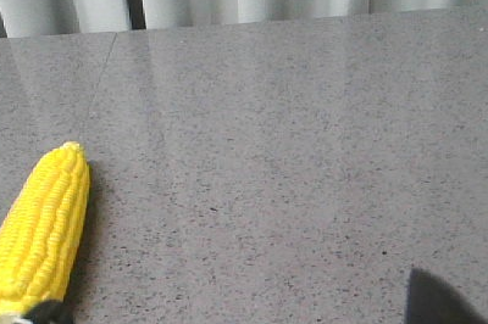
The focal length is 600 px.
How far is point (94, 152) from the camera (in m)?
0.518
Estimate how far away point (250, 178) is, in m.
0.473
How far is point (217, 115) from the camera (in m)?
0.557
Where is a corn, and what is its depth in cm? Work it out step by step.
Position in the image: (37, 234)
Endpoints: (4, 221), (75, 256)
Size in pixels = sqrt((75 - 4)^2 + (256 - 221)^2) = 79 px
True size ≈ 4.9 cm
Distance = focal length * true size / size in pixels = 600 * 4.9 / 79 = 37.2 cm
